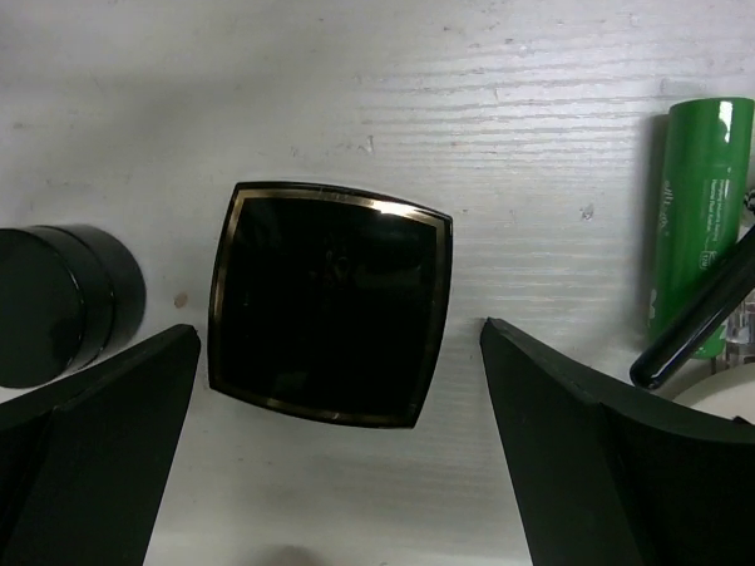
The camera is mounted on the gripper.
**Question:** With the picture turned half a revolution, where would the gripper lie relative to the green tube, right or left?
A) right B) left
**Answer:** A)

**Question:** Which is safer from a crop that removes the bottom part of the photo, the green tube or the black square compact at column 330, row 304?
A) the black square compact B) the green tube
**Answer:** B)

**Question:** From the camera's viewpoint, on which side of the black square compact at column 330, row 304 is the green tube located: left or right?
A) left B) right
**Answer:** B)

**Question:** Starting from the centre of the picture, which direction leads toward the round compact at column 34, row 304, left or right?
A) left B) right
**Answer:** A)

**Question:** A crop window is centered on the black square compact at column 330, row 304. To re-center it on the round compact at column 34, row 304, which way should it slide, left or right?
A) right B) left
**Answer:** B)

